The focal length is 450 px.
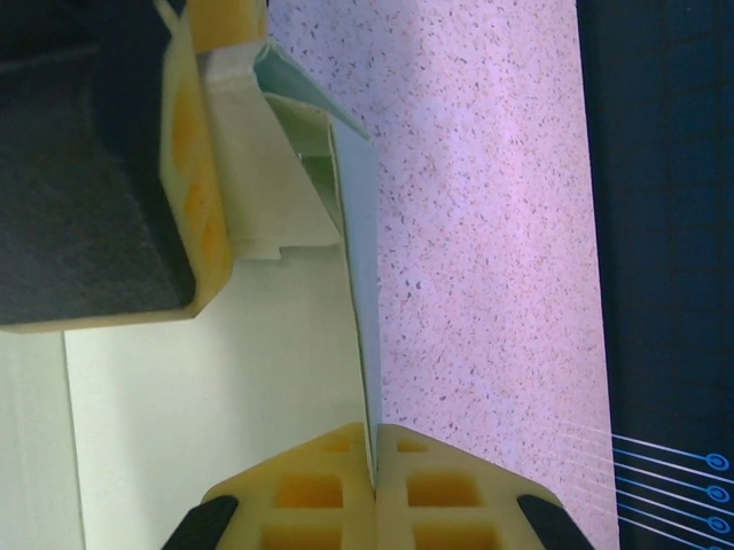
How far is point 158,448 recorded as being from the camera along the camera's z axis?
14.9 cm

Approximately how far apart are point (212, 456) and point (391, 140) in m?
0.17

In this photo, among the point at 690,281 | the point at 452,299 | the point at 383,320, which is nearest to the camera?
the point at 383,320

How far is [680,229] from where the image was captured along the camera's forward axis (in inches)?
15.38

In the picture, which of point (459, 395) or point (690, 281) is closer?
point (459, 395)

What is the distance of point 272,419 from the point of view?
14.7cm

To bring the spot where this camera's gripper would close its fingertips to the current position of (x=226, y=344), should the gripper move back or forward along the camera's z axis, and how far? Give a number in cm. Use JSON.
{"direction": "forward", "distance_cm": 5.2}

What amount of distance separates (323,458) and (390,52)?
0.21 m

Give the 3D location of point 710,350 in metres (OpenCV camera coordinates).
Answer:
(0.311, 0.064, 0.404)

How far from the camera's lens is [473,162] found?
0.28m

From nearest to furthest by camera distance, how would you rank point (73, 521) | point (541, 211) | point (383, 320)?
point (73, 521), point (383, 320), point (541, 211)

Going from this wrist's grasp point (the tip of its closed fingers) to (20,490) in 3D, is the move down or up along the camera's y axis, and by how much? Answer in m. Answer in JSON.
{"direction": "down", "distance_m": 0.028}

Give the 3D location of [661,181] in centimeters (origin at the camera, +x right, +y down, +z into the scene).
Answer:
(25.6, -8.6, 38.9)

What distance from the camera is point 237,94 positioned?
6.5 cm

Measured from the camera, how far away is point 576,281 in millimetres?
392

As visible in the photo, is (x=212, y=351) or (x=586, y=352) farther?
(x=586, y=352)

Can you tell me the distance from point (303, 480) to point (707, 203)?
0.43m

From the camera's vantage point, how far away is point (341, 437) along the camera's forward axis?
8.3 centimetres

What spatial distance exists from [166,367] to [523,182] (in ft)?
0.88

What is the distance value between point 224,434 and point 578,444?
37.2 cm

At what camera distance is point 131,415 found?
0.15m

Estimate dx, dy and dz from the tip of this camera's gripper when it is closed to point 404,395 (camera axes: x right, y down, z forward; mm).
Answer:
(18, 28, 150)

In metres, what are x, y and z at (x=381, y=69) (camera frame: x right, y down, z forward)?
(0.006, -0.105, 0.222)

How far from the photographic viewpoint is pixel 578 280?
39.6 centimetres

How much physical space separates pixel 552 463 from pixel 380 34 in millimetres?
350

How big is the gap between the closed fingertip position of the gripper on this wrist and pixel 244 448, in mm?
74
